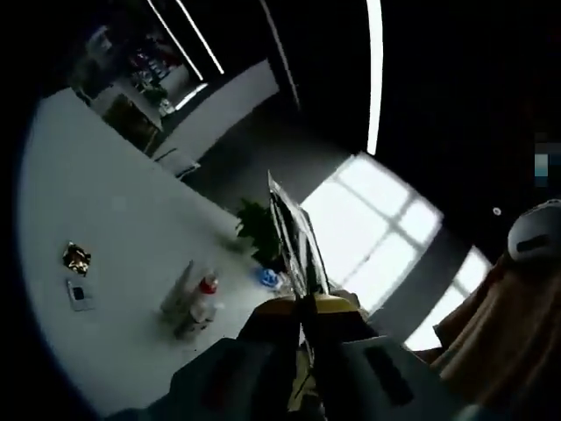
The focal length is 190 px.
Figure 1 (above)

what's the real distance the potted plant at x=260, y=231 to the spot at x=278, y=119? Estimated: 2.9 m.
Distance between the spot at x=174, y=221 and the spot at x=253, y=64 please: It comes to 2.7 m.
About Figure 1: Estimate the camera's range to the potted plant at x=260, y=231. Approximately 1.0 m.
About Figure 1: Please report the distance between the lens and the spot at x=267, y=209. Depth: 1.1 m.
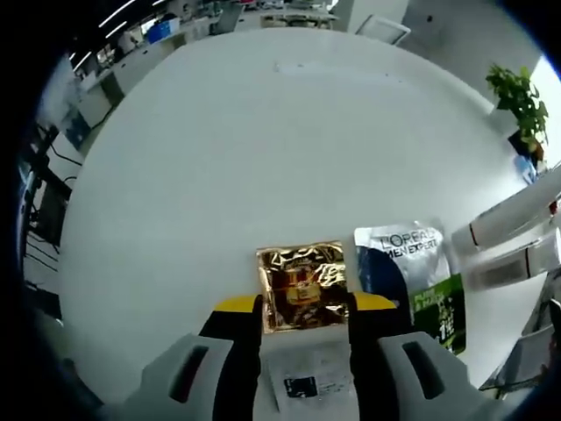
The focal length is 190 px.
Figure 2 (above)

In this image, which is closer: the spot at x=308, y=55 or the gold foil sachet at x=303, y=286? The gold foil sachet at x=303, y=286 is closer to the camera.
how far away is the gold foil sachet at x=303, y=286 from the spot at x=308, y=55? Best guess: 0.4 m.
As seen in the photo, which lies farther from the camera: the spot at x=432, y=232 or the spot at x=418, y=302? The spot at x=432, y=232 is the more distant one.
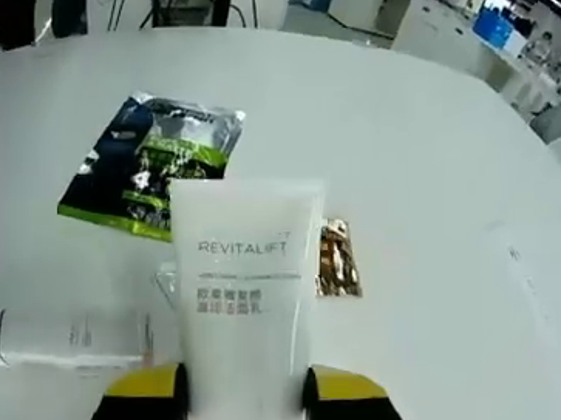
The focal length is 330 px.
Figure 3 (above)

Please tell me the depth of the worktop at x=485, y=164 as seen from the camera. 0.4 m or so.
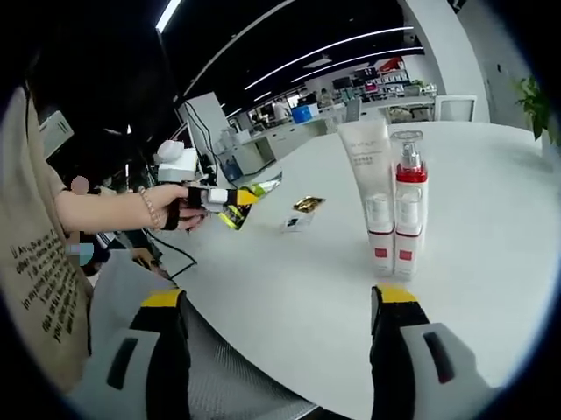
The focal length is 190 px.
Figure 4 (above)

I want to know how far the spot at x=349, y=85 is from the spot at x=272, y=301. approx 5.5 m
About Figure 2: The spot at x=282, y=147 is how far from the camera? About 0.2 m from the camera.
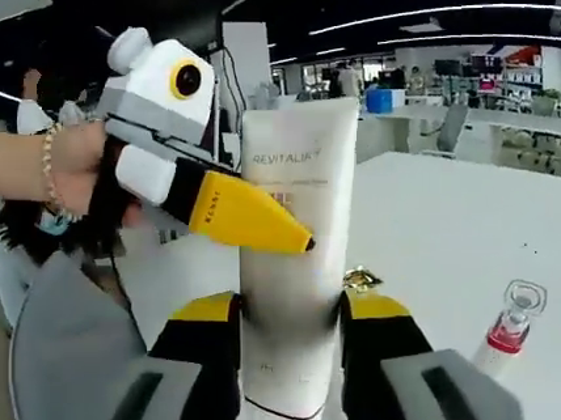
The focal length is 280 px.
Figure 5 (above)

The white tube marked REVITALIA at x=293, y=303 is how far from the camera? The camera is 0.1 m from the white tube marked REVITALIA at x=293, y=303.
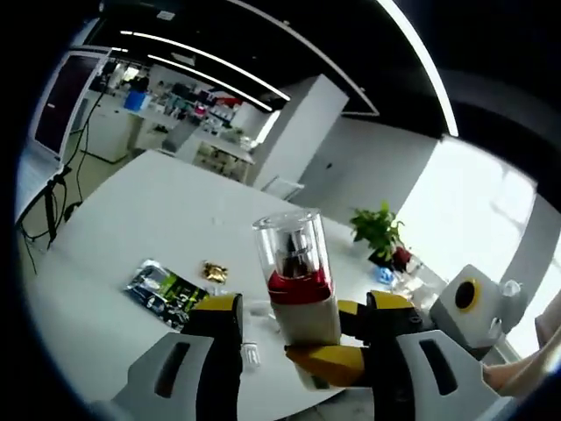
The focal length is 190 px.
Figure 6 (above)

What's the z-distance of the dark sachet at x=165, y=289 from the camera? I'd say 0.3 m.
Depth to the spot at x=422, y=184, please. Estimated at 2.1 m.
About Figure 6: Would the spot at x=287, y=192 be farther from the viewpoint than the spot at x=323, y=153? no
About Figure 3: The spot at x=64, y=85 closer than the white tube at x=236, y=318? no
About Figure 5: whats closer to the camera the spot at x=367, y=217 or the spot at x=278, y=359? I'd say the spot at x=278, y=359.
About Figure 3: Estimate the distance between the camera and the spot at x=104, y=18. Maybe 1.3 m.
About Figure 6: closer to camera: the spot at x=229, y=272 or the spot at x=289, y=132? The closer one is the spot at x=229, y=272.
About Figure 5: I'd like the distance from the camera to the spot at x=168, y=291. Roughly 0.5 m.
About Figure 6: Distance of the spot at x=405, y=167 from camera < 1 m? no
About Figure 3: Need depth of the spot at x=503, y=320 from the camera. 0.2 m, roughly.
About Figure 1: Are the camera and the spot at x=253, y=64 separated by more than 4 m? no
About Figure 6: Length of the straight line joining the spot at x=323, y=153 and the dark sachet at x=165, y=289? They're about 3.7 m apart.
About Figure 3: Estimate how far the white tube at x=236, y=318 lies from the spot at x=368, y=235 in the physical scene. Looks like 0.2 m.
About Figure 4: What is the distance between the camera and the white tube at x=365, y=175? Maybe 0.2 m.
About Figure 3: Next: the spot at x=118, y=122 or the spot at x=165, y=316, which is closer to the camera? The closer one is the spot at x=165, y=316.
